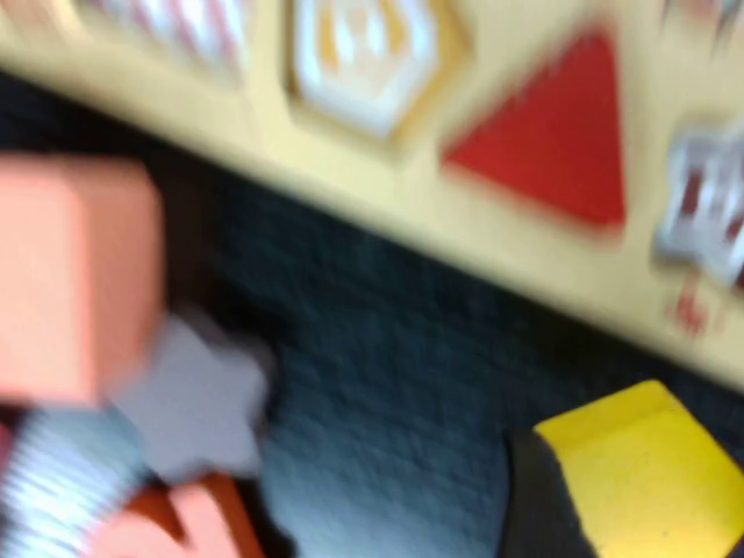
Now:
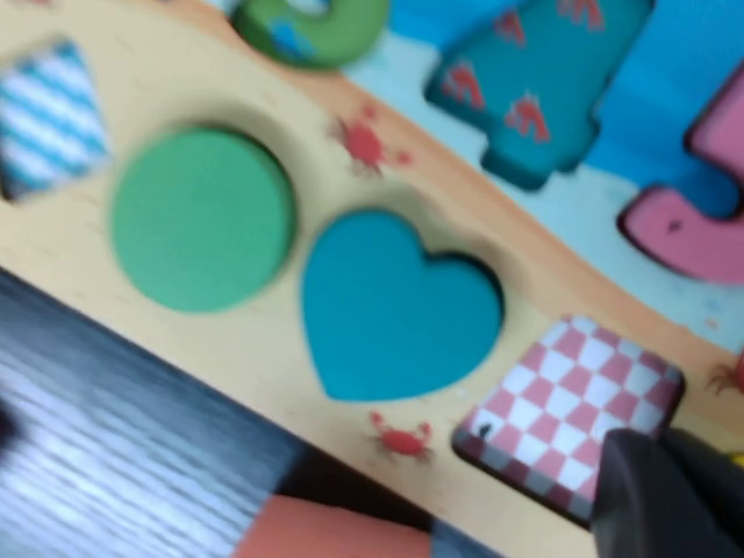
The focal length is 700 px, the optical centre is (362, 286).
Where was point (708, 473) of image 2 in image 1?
on the gripper
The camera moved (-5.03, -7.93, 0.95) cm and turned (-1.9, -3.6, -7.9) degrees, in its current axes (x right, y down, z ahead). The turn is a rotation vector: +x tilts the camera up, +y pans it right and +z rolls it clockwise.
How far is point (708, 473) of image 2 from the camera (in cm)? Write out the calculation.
Match in image 1: it moves with the camera, so can't triangulate
Estimated depth ≈ 9.5 cm
